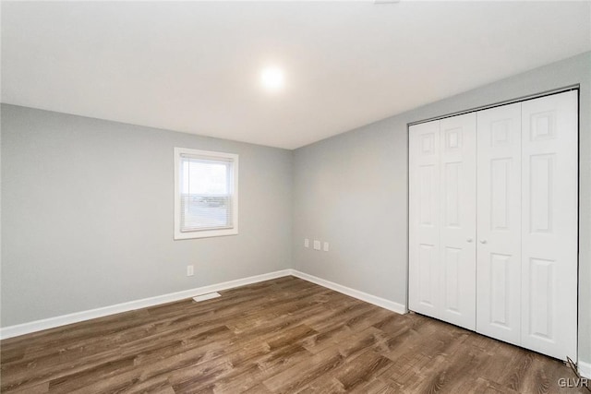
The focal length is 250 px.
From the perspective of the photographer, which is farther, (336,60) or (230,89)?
(230,89)

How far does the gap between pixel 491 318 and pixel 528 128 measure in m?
1.79

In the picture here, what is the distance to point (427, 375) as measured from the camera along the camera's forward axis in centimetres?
191

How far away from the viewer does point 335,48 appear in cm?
178

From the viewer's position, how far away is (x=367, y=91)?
8.07ft

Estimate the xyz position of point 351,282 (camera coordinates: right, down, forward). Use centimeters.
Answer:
(81, 125, 360)

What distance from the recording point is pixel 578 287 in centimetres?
193

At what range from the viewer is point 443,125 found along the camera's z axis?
2738 millimetres

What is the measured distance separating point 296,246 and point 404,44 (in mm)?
3568

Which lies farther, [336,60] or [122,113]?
[122,113]

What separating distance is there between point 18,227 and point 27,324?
1.00m

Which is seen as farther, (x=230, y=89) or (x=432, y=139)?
(x=432, y=139)

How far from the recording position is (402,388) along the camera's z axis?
1.77 meters

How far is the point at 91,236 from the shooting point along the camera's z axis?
9.52 feet

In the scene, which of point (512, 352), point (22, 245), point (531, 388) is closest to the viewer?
point (531, 388)

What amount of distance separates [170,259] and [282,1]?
3272 mm

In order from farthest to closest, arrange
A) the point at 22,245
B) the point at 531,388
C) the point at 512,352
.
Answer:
the point at 22,245
the point at 512,352
the point at 531,388

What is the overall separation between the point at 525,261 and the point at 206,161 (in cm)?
393

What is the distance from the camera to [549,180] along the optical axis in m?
2.06

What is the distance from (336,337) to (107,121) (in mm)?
3607

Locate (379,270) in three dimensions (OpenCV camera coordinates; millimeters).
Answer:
(1114, 974, 3264)

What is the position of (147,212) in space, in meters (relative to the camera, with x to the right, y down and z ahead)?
(-1.95, 0.21, 3.26)

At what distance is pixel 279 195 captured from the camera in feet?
14.9
